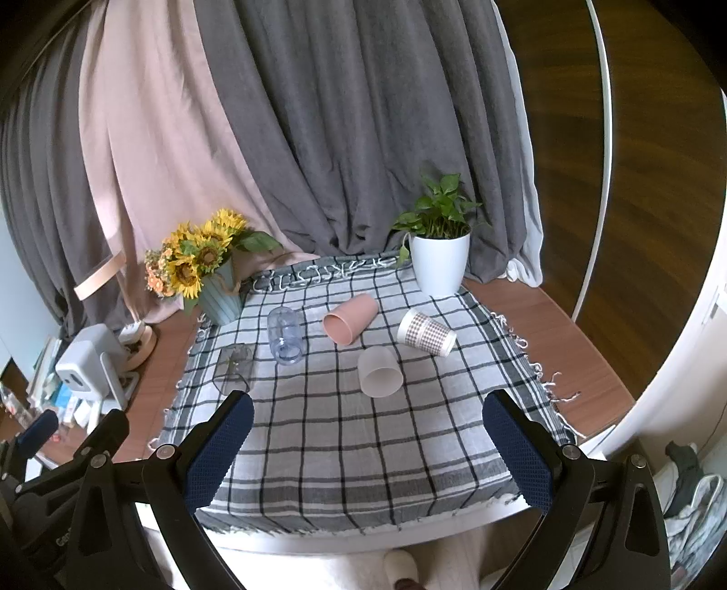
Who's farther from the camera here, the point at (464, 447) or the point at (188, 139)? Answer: The point at (188, 139) is more distant.
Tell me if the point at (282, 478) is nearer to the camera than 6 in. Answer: No.
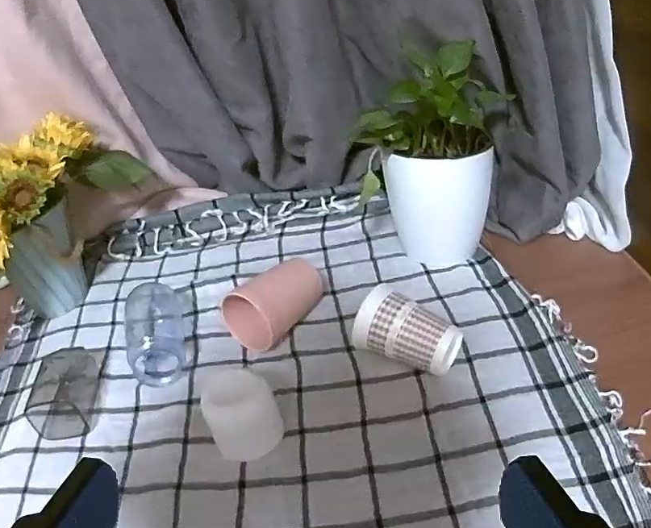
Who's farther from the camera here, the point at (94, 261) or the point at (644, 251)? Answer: The point at (94, 261) is more distant.
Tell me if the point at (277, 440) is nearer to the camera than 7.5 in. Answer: No.
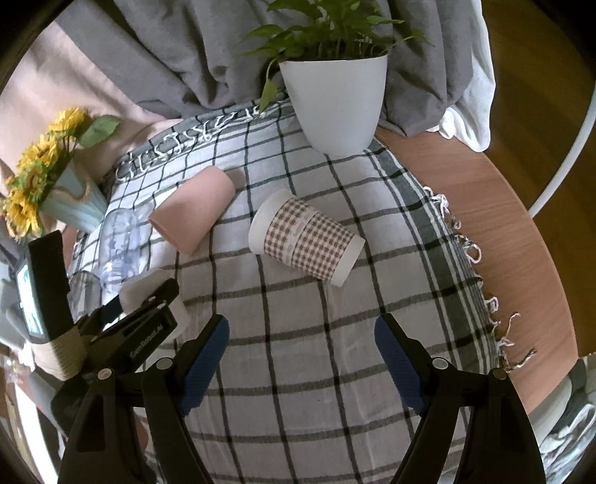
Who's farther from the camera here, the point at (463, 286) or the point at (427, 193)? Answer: The point at (427, 193) is more distant.
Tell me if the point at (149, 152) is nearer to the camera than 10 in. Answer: No.
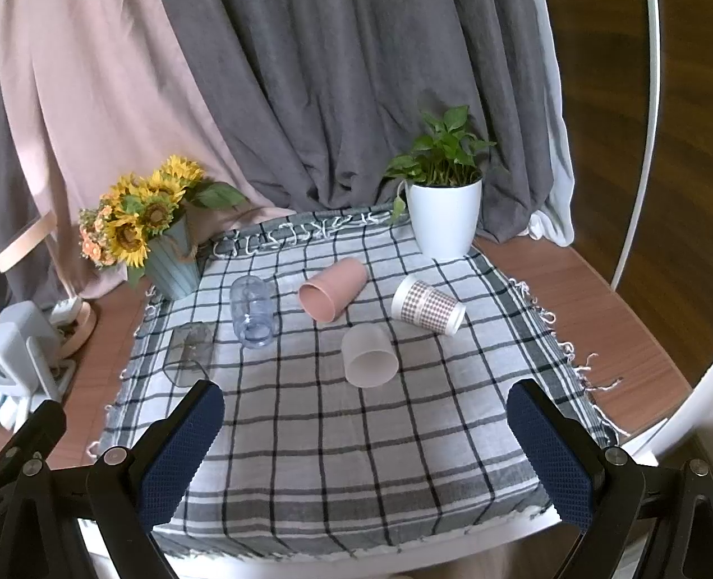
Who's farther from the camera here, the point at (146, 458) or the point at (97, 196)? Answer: The point at (97, 196) is more distant.
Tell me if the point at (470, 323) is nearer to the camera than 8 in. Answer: No.
